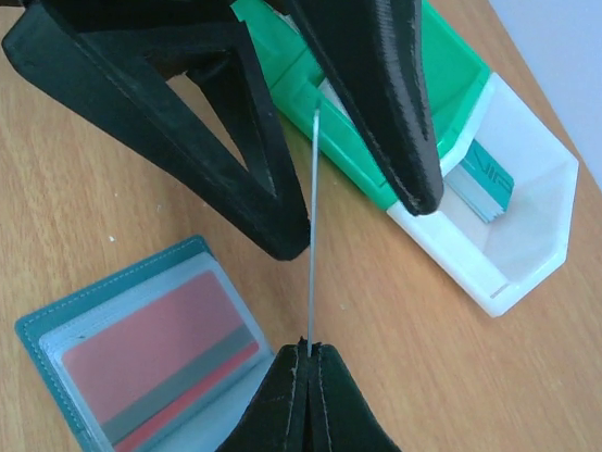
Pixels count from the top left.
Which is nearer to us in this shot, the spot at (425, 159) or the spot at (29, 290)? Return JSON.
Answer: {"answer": "spot at (425, 159)"}
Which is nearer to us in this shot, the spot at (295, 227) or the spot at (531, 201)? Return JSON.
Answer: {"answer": "spot at (295, 227)"}
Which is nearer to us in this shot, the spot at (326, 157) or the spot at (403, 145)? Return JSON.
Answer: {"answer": "spot at (403, 145)"}
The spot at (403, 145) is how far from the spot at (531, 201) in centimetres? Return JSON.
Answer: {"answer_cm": 37}
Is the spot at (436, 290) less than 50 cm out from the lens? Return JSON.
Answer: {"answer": true}
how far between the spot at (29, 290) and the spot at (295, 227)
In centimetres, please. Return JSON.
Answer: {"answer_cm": 17}
